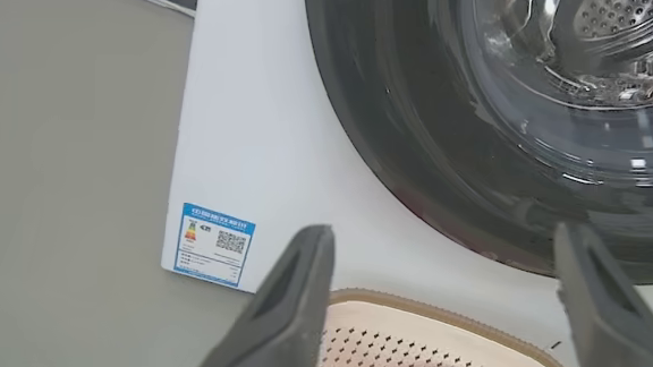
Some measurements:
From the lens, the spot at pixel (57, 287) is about 63.2 cm away.
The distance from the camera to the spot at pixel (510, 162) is 43.8 cm.
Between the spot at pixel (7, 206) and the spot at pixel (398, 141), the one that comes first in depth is the spot at pixel (398, 141).
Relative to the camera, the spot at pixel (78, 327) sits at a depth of 60.5 cm.
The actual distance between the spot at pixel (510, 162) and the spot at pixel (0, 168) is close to 58.7 cm.
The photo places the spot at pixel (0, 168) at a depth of 72.2 cm.
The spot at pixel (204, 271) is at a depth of 63.9 cm.
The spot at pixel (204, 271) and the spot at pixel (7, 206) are 23.0 cm apart.
